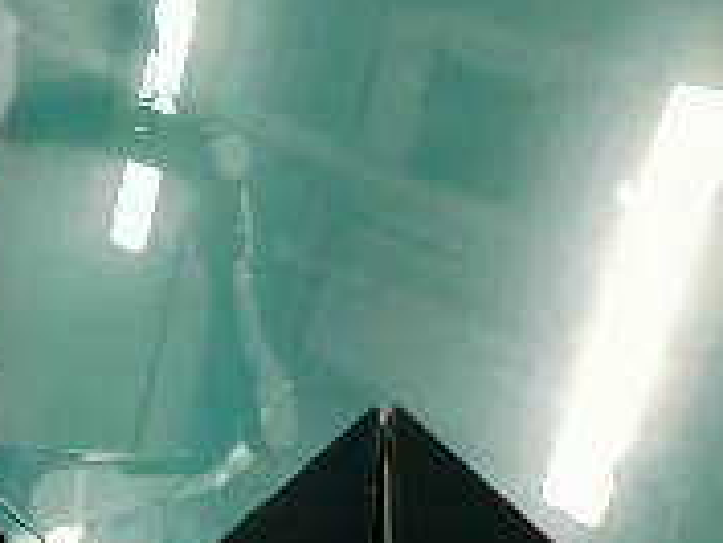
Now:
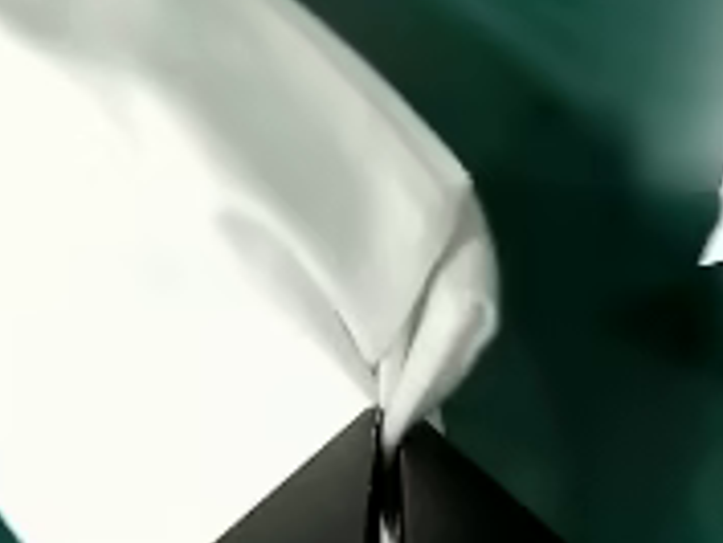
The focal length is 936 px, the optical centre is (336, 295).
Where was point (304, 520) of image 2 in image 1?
on the gripper
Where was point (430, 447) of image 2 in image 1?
on the gripper
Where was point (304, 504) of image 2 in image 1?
on the gripper
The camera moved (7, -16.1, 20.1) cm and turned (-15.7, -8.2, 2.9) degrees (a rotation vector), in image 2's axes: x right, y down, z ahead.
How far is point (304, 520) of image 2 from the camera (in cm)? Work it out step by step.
Match in image 1: it moves with the camera, so can't triangulate
Depth by eye ≈ 11.9 cm
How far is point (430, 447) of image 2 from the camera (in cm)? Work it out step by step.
Match in image 1: it moves with the camera, so can't triangulate
Depth by eye ≈ 14.5 cm
